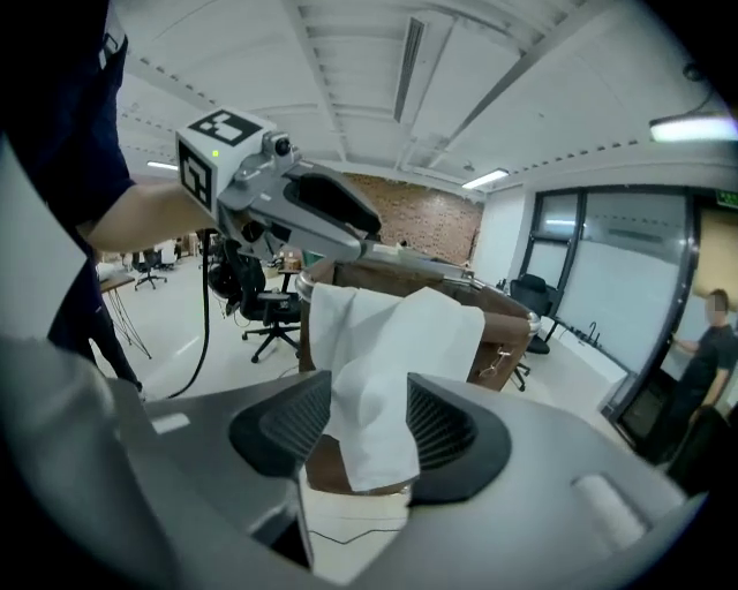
Tell me how far into the scene point (492,301) sits, measured from the camera. A rough figure will do. Reply in plain English.
The camera is 0.4 m from point (492,301).

How far off is point (321,160) from whoever took this picture? A rough figure will do. Reply in plain English.
Somewhere near 3.4 m.

quick check: point (443,250) or point (324,310) closer to cam? Reply in plain English.
Point (324,310), by the look of it.

depth from camera for point (390,181)
A rough figure will do. Reply in plain English.
Depth: 3.5 m.

Of the two, point (411,408) and point (518,258), which is closest to the camera? Reply in plain English.
Looks like point (411,408).

What is the distance between point (321,160) and point (443,250), measured point to point? A rough figure will do. Reply in plain English.
It comes to 3.6 m.

So how far is point (390,181) from point (324,310)? A rough figure will do. Reply in plain English.
Straight line: 4.2 m.

Calculate the distance from point (411,408) to point (492,301). A rough figure will do. Reply in plain English.
About 0.4 m, straight-line.

